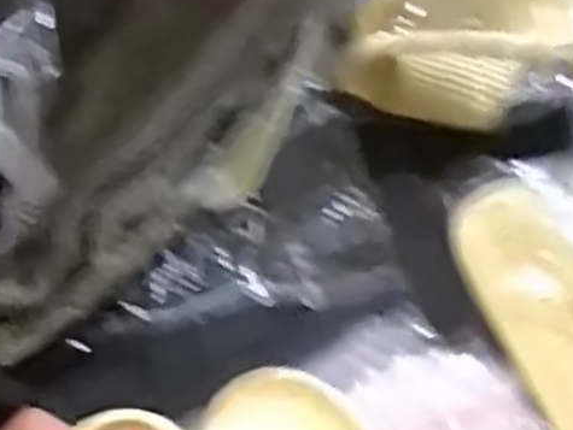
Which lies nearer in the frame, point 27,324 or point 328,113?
point 27,324

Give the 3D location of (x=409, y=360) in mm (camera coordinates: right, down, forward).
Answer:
(74, 89, 563)

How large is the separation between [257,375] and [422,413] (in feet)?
0.428

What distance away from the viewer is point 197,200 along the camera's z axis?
0.634 m

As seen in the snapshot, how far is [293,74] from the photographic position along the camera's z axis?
0.674 meters

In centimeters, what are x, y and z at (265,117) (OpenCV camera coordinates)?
(-1.6, -7.4, 66.0)

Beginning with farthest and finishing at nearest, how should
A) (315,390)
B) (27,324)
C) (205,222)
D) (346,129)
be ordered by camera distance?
(346,129) > (205,222) > (27,324) > (315,390)

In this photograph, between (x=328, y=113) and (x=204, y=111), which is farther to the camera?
(x=328, y=113)

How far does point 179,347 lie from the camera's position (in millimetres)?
615

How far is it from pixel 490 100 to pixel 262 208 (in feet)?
0.606

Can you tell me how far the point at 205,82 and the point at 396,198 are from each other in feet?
0.587

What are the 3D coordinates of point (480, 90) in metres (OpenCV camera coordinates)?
(0.139, -0.091, 0.656)

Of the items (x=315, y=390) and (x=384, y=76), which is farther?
(x=384, y=76)

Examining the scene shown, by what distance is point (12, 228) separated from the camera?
0.569 metres

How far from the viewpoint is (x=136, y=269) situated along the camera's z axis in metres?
0.605

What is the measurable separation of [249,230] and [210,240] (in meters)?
0.035

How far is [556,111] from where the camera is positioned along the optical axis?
680 millimetres

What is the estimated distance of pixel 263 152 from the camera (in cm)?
66.5

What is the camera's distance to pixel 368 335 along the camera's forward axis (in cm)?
56.6

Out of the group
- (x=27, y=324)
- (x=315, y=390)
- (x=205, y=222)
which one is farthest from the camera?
(x=205, y=222)

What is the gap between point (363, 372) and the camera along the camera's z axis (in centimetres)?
56.2

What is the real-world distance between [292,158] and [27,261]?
0.215 m

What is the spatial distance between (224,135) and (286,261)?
10.4cm
